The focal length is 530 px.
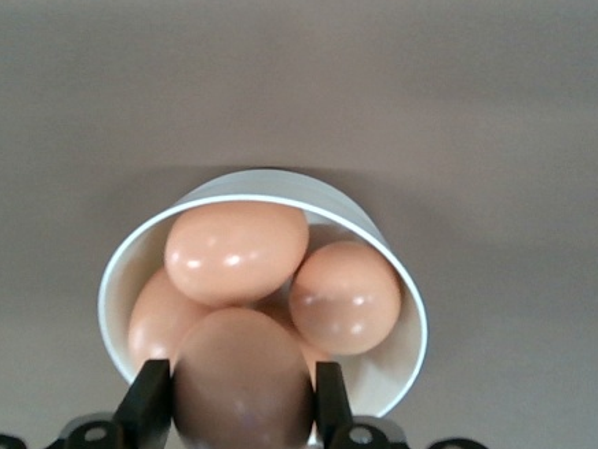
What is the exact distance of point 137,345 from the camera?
0.198 metres

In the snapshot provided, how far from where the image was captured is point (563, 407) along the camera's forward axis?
26.6cm

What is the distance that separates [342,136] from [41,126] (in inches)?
4.76

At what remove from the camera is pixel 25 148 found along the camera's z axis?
0.213 meters

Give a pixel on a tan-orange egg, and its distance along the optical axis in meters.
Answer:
[244,393], 0.142 meters

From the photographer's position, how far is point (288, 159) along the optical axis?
20.8cm

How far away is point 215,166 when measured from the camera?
8.36 inches

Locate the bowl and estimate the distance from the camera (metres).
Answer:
(407, 340), 0.206 metres

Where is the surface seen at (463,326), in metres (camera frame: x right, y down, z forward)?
(0.074, 0.046, 0.245)

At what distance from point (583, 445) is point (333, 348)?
171 mm

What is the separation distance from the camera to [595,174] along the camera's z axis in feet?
0.665

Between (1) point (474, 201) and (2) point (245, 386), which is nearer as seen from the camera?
(2) point (245, 386)

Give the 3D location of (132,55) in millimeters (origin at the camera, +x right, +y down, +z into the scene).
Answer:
(-62, -63, 191)

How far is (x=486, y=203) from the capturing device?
21.2 centimetres

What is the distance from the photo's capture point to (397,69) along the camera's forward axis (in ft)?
0.613

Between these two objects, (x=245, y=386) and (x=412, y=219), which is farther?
(x=412, y=219)

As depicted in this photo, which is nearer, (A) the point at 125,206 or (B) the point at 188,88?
(B) the point at 188,88

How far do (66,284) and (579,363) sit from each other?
0.798 ft
